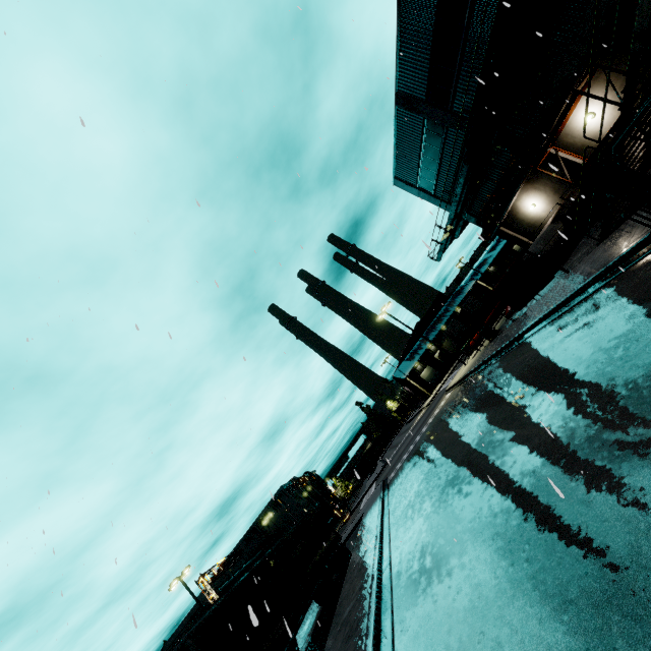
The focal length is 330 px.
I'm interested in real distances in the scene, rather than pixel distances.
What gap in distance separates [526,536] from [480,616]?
1.32m

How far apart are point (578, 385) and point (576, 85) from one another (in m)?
16.6

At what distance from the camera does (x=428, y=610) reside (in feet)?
20.6

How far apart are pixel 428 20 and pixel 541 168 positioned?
10852 millimetres

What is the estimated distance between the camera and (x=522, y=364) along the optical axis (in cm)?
1241

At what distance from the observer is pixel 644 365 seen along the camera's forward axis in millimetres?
5078

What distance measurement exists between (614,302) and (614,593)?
718 cm

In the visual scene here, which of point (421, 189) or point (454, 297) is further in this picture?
point (454, 297)

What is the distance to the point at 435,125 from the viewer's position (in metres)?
23.2

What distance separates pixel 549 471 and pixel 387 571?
24.7 feet

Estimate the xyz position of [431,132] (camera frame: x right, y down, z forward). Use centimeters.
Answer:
(781, -1417, 2392)

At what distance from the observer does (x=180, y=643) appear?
9.20m

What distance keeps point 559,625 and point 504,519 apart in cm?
269

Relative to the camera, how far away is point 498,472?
760 cm

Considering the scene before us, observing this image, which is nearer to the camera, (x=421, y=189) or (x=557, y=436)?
(x=557, y=436)

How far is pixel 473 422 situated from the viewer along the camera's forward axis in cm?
1358

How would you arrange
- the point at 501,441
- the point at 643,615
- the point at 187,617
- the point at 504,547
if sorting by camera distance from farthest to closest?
1. the point at 187,617
2. the point at 501,441
3. the point at 504,547
4. the point at 643,615

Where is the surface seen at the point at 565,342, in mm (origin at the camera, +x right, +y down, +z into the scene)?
(6957, 487, 9453)

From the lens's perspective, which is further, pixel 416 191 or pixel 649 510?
pixel 416 191

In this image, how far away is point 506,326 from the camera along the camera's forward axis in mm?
24469

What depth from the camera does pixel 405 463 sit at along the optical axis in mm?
27219

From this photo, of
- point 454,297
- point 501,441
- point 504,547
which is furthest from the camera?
point 454,297

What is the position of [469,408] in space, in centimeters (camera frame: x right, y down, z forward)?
(735, 423, 1662)
